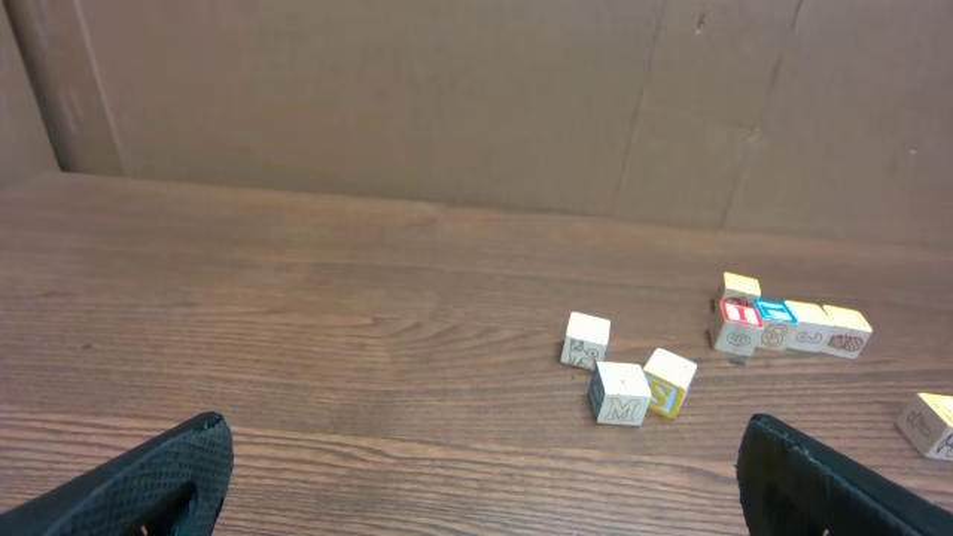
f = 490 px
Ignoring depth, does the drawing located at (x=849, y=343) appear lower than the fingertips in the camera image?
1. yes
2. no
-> 2
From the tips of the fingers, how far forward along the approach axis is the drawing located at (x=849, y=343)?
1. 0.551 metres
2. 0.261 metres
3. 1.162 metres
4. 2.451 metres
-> 2
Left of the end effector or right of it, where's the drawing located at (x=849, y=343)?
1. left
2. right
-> 2
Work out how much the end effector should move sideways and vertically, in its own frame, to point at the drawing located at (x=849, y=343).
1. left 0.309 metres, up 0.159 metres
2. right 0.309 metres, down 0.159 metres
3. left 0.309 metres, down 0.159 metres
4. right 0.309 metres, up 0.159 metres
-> 2
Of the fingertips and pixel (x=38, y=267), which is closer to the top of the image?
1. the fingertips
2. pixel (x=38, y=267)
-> 2
